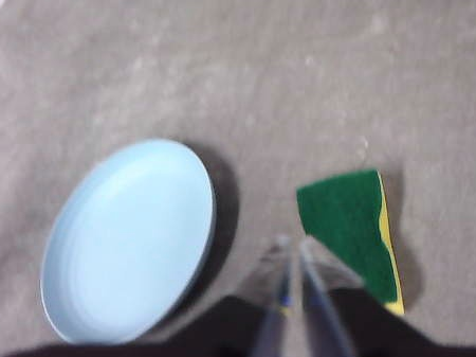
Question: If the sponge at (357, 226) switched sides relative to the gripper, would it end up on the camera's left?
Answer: yes

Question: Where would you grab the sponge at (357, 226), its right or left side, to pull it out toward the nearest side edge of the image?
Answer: right

